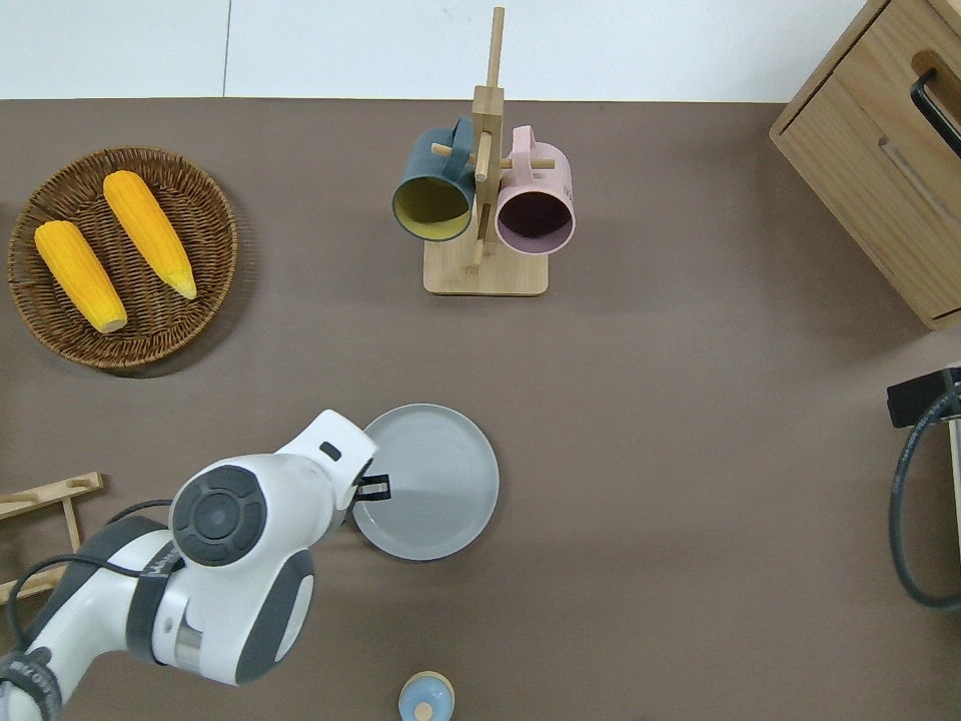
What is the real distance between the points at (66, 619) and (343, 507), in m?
0.22
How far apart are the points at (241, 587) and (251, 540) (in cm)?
4.1
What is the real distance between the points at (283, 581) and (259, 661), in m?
0.06
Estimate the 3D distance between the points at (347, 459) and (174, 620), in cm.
18.9
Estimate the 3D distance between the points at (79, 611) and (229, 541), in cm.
13.1
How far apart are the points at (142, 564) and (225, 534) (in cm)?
9.7
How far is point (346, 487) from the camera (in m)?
0.63
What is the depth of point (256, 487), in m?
0.50
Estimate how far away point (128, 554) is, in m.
0.53
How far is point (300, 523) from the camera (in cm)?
54.3
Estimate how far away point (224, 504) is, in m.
0.49
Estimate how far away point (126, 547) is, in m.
0.54
